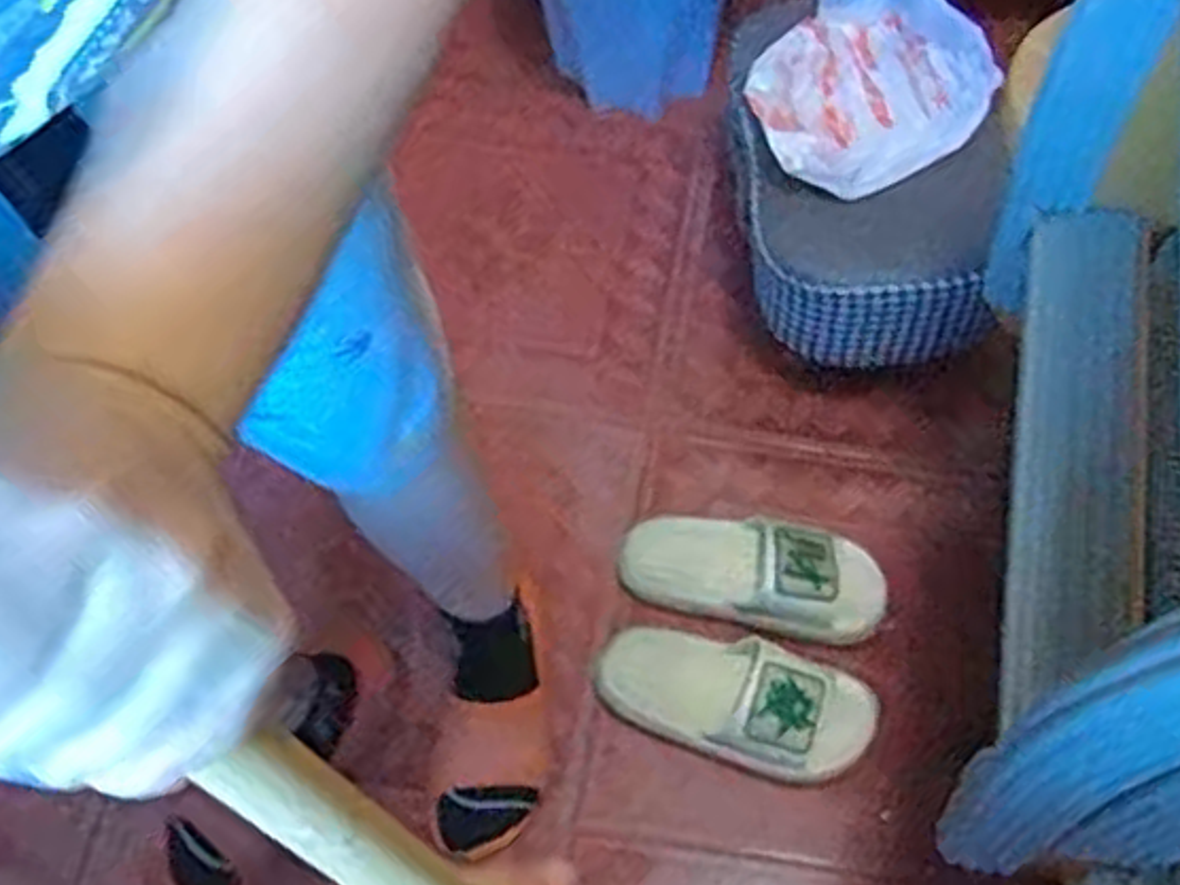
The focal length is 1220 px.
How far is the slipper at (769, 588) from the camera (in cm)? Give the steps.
Edges: (623, 540), (888, 603)
Physical span parallel to the image plane ≈ 25.2 cm
Apparent span = √((888 - 623)² + (603 - 540)²) = 272 px
Depth = focal length · physical span / apparent span = 1220 · 25.2 / 272 = 113.0 cm
